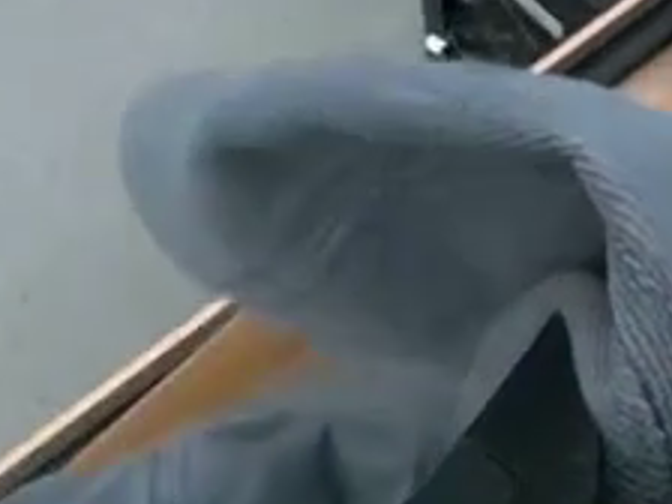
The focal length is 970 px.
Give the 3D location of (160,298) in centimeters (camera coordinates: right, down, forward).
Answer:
(-21.6, 5.7, 130.9)

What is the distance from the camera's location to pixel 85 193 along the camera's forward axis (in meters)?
1.38

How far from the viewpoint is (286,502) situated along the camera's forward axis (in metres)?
0.24

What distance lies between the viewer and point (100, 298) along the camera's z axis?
1.32 metres

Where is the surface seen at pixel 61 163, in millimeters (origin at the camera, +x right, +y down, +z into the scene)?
(-362, -123, 1398)

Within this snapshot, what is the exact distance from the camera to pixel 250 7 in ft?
4.74

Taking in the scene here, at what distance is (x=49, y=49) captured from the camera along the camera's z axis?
1.46 m

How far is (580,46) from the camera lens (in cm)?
39.6

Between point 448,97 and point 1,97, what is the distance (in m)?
1.44

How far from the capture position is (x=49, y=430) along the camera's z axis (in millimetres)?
369

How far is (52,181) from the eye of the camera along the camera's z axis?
54.66 inches

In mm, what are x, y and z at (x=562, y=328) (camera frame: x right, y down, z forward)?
(24, 8, 102)

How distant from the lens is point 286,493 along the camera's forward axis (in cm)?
23.7
